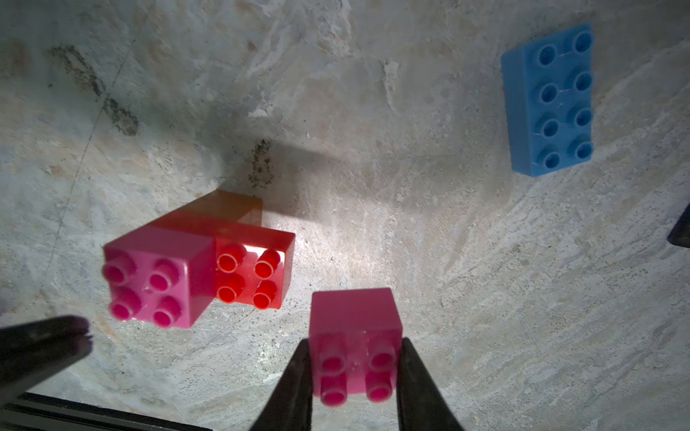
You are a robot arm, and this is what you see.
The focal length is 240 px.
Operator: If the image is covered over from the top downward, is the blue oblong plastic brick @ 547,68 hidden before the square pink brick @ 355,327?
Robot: yes
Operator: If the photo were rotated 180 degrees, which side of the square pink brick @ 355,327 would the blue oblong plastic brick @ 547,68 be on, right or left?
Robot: left
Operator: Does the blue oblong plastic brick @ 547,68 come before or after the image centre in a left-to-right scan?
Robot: after
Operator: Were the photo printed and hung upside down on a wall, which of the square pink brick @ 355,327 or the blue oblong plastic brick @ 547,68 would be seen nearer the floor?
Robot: the blue oblong plastic brick
